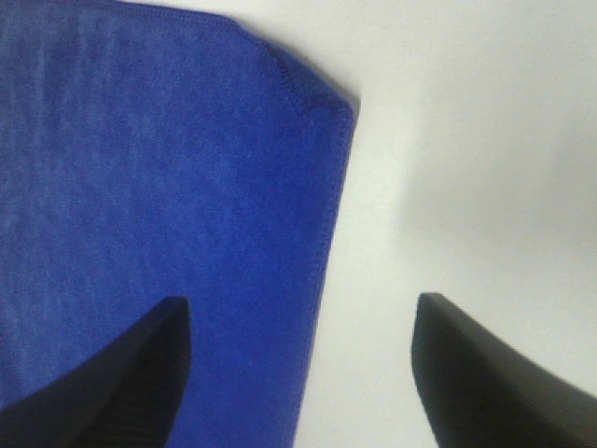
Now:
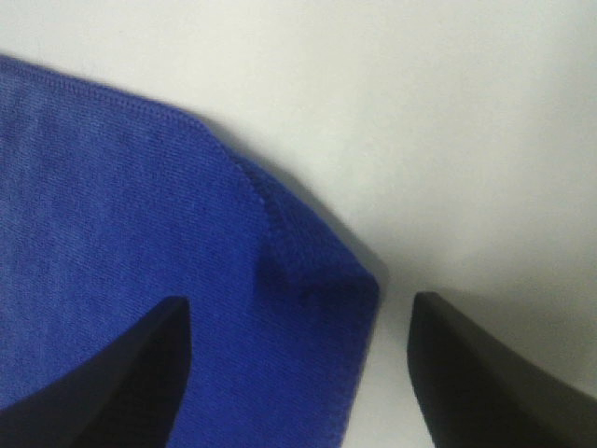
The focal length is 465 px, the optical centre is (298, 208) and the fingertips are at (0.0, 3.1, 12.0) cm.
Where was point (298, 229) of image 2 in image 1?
[299, 75]
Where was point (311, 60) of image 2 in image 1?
out of view
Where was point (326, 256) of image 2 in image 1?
[316, 89]
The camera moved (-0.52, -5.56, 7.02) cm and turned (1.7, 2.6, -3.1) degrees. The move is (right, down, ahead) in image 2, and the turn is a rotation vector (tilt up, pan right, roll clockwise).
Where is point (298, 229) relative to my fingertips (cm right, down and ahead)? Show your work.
Match in image 1: (299, 75)
Lens distortion: small
Corrected for the turn = (299, 75) rotated by (-1.7, -2.6, 3.1) degrees = (285, 89)
Parallax in y = 89 - 229 = -140 px
Pixels from centre = 89 - 208 = -119 px
Depth = (focal length * move down - pixels from centre * move ahead) / parallax = (465 * (-5.56) - (-119) * 7.02) / (-140) = (-2585.4 - (-835.38)) / (-140) = -1750.02 / (-140) = 12.5 cm
Right of the camera = (x - centre x) * depth / focal length = (298 - 298) * 12.5 / 465 = 0.0 cm
Down from the camera = (y - centre y) * depth / focal length = (229 - 208) * 12.5 / 465 = 0.6 cm
From the fingertips = (right, down, depth) - fingertips = (0.0, 0.6, 12.5) - (0.0, 3.1, 12.0) = (0.0, -2.5, 0.5) cm
Is that point where the fingertips would close? no
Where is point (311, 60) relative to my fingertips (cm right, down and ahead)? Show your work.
Match in image 1: out of view, so can't triangulate
Depth by eye ≈ 13.8 cm
Right of the camera = (x - centre x) * depth / focal length = (311 - 298) * 13.8 / 465 = 0.4 cm
Down from the camera = (y - centre y) * depth / focal length = (60 - 208) * 13.8 / 465 = -4.4 cm
From the fingertips = (right, down, depth) - fingertips = (0.4, -4.4, 13.8) - (0.0, 3.1, 12.0) = (0.4, -7.5, 1.8) cm
Is that point where the fingertips would close? no
